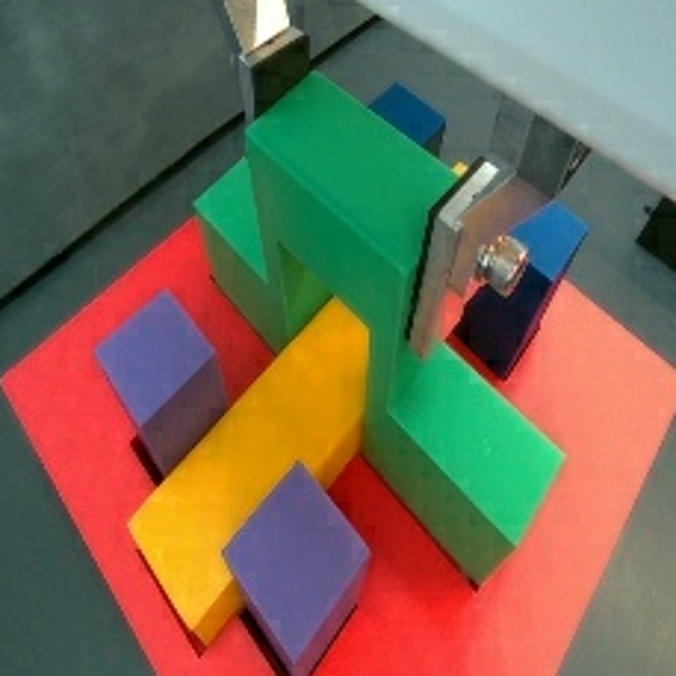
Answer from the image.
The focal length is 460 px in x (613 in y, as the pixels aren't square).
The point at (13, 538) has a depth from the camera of 227 millimeters.
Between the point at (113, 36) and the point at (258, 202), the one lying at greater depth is the point at (113, 36).
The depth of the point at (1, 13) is 273 millimeters.
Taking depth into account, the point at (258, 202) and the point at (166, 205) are 208 millimeters apart.
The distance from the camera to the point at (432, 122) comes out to 209 millimeters.
